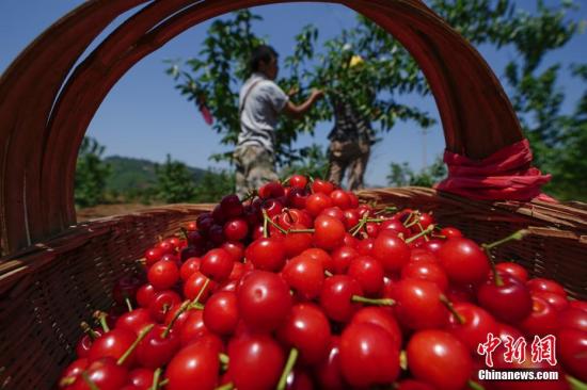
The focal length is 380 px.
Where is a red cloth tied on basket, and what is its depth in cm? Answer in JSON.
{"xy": [495, 176], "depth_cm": 40.4}
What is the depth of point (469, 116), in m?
0.431
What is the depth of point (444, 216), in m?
0.476
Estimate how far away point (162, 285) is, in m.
0.359
